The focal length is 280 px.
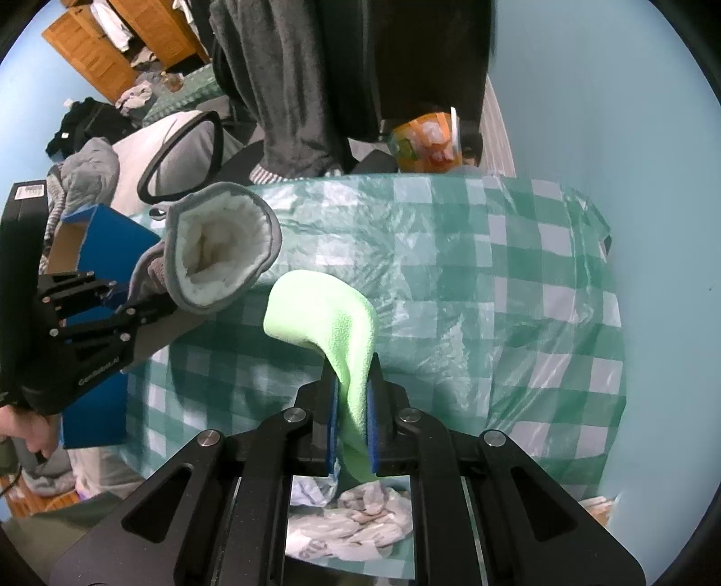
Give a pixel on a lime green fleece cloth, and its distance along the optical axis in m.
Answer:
(325,316), 0.113 m

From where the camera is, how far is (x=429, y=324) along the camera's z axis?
212mm

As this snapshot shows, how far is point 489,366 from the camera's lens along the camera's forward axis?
18.9 cm

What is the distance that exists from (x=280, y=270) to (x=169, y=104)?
6.077 ft

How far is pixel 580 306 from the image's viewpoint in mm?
177

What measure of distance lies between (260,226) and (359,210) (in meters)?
0.111

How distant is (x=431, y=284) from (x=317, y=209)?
132 millimetres

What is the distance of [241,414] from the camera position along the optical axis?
0.750 feet

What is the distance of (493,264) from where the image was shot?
0.690 feet

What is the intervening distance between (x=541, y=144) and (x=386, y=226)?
381 mm

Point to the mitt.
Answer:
[216, 253]

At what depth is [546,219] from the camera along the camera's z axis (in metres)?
0.204

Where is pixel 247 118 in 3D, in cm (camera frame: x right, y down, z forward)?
(-59.2, -101.4, 131.6)

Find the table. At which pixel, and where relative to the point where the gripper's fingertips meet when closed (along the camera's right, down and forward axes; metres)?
[496, 293], offset (0.118, -0.035, 0.074)

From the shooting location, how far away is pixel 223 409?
0.234 m

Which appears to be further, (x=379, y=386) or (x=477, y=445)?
(x=379, y=386)

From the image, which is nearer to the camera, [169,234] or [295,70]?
[169,234]

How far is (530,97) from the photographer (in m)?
0.350

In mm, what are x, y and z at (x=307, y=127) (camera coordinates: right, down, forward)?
(-83, -326, 477)

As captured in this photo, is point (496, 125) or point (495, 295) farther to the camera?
point (496, 125)
